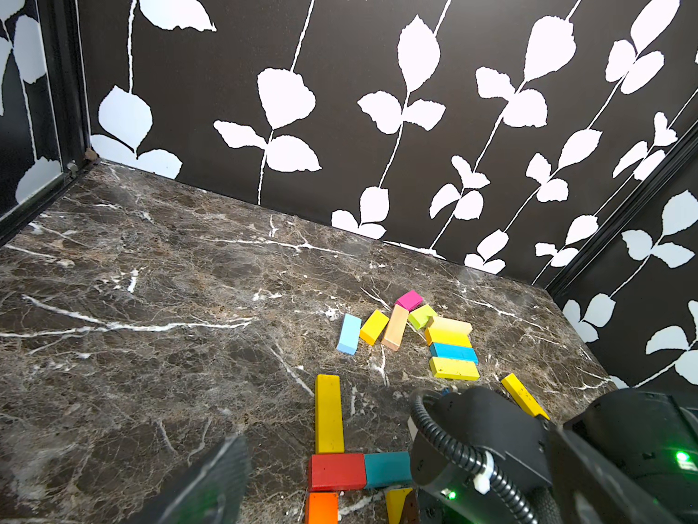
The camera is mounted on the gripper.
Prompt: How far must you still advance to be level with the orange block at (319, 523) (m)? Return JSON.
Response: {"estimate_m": 0.098}

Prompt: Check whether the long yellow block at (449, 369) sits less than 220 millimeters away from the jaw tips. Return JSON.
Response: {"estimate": false}

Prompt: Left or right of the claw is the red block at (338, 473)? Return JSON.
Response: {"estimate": "left"}

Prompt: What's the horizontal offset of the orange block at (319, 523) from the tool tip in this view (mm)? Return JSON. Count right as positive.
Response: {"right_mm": -69}

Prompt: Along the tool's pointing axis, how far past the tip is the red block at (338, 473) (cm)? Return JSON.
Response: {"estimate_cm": 14.1}

